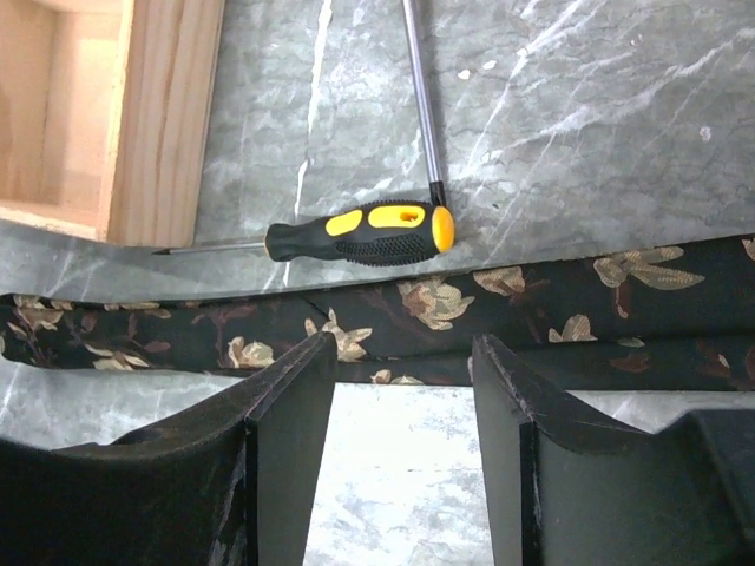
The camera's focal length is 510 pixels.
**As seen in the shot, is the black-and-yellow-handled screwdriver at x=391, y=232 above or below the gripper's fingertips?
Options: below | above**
above

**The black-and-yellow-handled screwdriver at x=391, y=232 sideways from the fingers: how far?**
left: 0.7 cm

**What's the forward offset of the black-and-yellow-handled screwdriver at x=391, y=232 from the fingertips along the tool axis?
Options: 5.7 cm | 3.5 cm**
5.7 cm

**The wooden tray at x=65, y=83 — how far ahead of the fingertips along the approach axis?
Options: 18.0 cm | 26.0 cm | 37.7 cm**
18.0 cm

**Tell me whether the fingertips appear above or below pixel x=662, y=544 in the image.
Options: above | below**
above

